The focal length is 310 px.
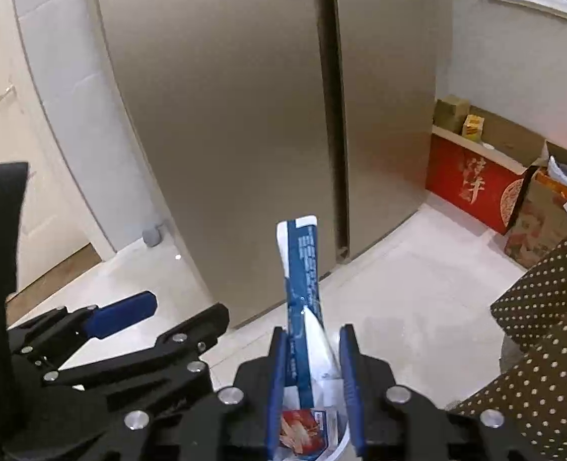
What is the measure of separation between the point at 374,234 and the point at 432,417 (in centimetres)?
102.7

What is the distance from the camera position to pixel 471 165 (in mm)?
999

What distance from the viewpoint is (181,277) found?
1.123 m

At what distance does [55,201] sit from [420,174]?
1.583m

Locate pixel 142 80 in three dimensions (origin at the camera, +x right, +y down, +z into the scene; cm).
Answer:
(-22.9, -24.3, 42.1)

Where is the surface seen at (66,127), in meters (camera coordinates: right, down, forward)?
(-0.815, -0.403, 0.910)

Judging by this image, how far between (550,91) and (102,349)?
1859 mm

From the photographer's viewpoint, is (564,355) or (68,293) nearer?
(564,355)

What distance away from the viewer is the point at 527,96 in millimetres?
823

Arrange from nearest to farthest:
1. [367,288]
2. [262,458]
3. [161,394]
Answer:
[262,458] < [161,394] < [367,288]

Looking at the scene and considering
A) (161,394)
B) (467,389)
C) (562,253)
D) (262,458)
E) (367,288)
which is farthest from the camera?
(367,288)

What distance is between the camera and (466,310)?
81.6 centimetres

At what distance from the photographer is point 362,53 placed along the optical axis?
62.3 cm

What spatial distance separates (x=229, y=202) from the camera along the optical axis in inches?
25.69

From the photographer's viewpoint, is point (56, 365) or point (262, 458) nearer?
point (262, 458)

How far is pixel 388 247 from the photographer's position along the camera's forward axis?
1.068 m

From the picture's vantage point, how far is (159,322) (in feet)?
3.205

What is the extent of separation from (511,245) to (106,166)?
5.193 ft

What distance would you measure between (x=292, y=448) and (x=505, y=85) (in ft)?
4.560

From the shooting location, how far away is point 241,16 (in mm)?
446

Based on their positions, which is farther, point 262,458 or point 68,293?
point 68,293

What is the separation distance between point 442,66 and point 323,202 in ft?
2.983

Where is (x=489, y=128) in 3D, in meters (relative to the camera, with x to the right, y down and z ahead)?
(0.828, -0.443, 1.022)
